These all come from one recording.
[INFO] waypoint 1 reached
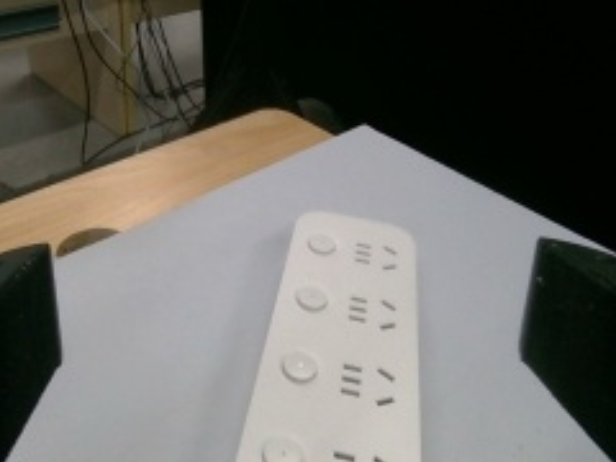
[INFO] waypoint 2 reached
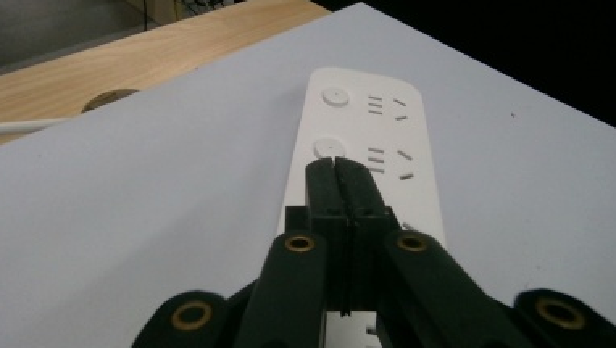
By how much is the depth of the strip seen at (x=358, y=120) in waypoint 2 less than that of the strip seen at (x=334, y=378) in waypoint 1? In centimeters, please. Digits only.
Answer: 5.3
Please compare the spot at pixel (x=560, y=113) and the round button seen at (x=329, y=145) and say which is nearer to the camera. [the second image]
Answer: round button seen at (x=329, y=145)
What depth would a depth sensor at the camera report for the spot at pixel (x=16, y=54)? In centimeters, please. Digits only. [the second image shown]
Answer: 118.1
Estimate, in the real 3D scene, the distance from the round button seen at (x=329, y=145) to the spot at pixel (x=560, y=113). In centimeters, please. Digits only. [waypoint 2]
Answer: 21.1
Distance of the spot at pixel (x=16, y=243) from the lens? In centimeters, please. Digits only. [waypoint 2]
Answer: 14.5
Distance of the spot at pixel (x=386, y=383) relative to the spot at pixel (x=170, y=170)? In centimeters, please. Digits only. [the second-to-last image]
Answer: 25.6
